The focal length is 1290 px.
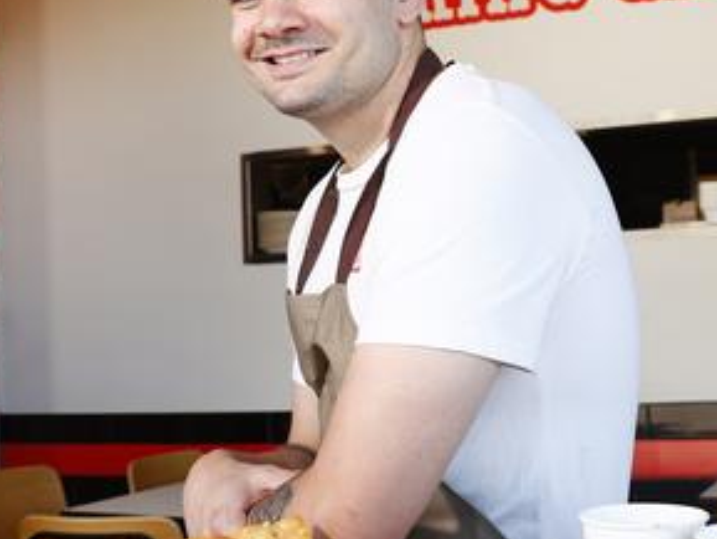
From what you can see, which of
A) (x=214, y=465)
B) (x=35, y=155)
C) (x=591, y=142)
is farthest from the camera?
(x=35, y=155)

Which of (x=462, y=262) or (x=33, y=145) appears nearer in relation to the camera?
(x=462, y=262)

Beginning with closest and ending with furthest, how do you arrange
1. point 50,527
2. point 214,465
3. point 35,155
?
point 214,465, point 50,527, point 35,155

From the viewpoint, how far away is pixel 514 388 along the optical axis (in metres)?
1.55

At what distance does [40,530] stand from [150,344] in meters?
2.49

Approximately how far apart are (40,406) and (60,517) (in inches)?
104

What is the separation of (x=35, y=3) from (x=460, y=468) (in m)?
5.12

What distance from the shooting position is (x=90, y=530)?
3359 millimetres

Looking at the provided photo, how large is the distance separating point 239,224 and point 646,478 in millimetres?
2041

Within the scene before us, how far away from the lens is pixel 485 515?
5.09 feet

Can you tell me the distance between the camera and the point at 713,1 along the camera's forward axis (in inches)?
198

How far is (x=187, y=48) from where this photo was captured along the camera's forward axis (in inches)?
229

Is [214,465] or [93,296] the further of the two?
[93,296]

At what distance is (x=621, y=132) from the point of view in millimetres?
5160

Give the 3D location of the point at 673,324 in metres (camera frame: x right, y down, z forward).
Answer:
(1.21, 0.21, 5.05)

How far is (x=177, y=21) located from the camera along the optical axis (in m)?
5.85

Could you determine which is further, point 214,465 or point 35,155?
point 35,155

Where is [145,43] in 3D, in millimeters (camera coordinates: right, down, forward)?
(-989, -1046, 5916)

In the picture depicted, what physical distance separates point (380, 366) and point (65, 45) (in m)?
5.03

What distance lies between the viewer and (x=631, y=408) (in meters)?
1.60

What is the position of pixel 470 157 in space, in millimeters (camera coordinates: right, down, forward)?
(128, -128, 1492)

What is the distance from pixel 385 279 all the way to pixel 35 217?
4.94 meters

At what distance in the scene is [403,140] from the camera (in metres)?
1.61
